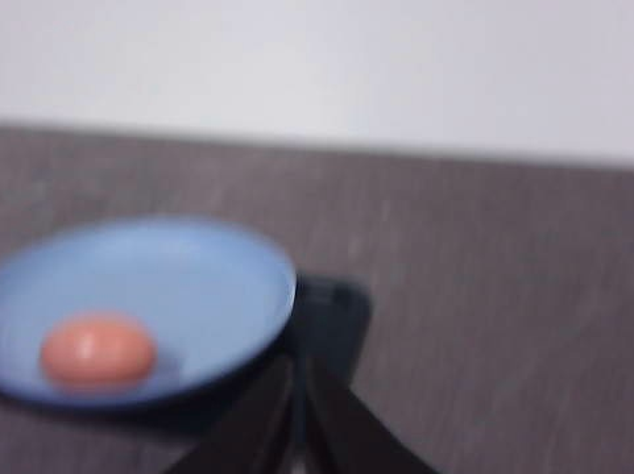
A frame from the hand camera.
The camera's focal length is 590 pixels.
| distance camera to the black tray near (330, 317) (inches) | 15.4 |
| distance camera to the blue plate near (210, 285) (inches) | 16.3 |
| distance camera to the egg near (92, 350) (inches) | 11.6 |
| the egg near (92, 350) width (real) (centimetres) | 3.9 |
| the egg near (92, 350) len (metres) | 0.055 |
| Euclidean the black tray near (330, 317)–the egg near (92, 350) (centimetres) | 15.5 |
